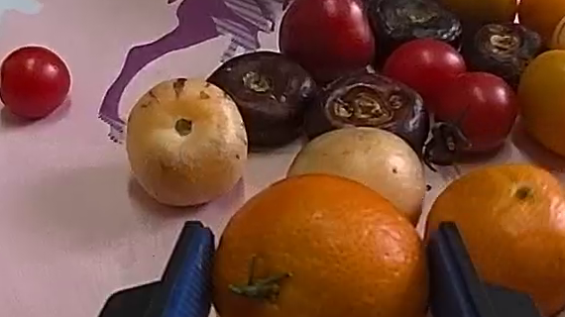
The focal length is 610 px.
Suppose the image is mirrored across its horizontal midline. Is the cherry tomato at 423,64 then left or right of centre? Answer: right
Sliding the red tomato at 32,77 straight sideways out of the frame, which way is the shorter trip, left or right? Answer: left
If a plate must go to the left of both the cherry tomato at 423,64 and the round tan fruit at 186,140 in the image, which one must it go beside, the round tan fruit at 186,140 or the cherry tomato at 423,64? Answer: the round tan fruit
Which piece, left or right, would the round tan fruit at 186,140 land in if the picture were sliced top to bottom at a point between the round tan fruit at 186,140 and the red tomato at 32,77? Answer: right
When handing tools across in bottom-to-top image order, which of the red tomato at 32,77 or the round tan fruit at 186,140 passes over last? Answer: the red tomato
